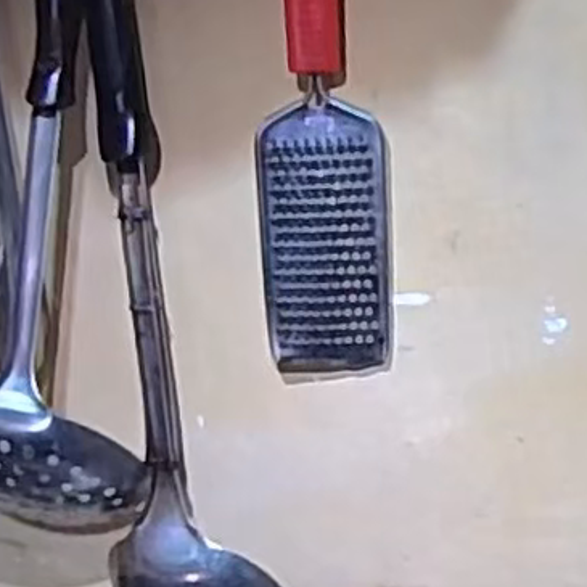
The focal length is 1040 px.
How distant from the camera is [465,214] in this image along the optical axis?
449mm

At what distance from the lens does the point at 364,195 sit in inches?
17.77

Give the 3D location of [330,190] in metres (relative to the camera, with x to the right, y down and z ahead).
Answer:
(0.016, -0.045, 0.452)

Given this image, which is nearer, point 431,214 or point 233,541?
point 431,214

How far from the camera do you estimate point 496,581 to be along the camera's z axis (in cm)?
48.9

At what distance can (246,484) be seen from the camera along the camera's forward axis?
1.683 ft

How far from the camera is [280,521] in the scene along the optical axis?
20.18 inches

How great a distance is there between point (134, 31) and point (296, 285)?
0.460 feet

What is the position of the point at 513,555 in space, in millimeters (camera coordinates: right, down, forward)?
(97, 114, 483)

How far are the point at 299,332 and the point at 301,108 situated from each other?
10.0cm

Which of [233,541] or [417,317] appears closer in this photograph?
[417,317]

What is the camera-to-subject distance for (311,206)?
0.455 metres

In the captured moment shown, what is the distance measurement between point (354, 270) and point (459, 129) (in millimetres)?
76

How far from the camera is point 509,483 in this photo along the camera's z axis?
474 mm

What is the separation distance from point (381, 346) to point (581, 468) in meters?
0.098

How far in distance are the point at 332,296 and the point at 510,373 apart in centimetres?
8.3

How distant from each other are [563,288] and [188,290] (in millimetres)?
173

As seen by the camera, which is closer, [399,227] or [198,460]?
[399,227]

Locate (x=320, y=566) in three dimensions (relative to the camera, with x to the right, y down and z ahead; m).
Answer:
(0.012, 0.129, 0.514)

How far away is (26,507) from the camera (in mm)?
491

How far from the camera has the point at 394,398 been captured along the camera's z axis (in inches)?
18.90
